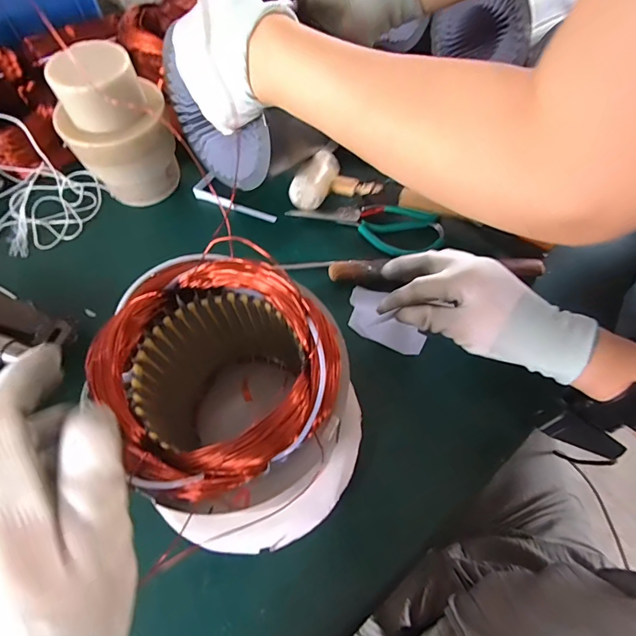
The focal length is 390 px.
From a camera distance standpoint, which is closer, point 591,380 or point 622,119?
point 622,119

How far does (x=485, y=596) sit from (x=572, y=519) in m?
0.255

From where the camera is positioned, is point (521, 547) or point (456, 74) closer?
point (456, 74)

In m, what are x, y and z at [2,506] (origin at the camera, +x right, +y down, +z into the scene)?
(-0.119, 0.071, 0.149)

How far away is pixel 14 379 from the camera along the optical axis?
0.180 metres

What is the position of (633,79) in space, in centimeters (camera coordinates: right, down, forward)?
(11.1, -8.4, 13.9)

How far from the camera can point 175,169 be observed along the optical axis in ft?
1.643

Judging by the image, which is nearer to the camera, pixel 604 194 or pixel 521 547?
pixel 604 194

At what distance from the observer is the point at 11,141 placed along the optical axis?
0.476 meters

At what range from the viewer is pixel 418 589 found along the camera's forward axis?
16.30 inches

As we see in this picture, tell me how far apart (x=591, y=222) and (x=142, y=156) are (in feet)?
1.439

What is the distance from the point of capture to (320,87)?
0.239 metres

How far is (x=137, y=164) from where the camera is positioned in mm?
447

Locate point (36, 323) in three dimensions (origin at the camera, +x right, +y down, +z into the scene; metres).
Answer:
(-0.283, 0.005, 0.397)

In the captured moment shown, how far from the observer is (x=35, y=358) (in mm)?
192

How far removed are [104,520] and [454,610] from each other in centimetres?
29.5

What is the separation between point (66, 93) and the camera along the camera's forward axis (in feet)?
1.245

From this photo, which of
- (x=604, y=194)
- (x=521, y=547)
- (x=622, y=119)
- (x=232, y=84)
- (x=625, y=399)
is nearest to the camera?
(x=622, y=119)

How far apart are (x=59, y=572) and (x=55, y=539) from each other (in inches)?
0.47

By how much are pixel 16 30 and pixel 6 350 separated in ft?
1.946

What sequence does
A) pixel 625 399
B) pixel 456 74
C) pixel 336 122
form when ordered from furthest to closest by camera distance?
pixel 625 399, pixel 336 122, pixel 456 74

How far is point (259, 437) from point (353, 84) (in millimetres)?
200

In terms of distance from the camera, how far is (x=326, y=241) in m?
0.483
